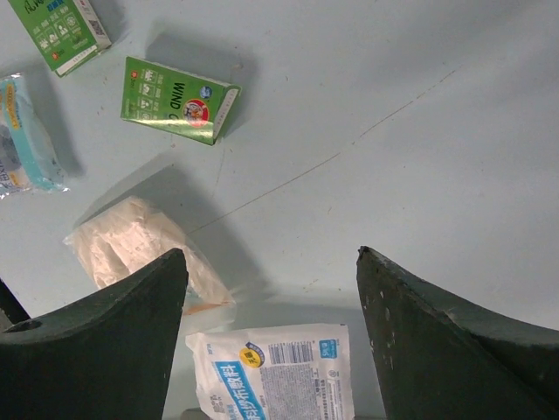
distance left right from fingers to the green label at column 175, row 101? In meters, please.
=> From here, 0.052m left.
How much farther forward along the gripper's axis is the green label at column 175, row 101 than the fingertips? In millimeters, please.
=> The green label at column 175, row 101 is 93mm ahead.
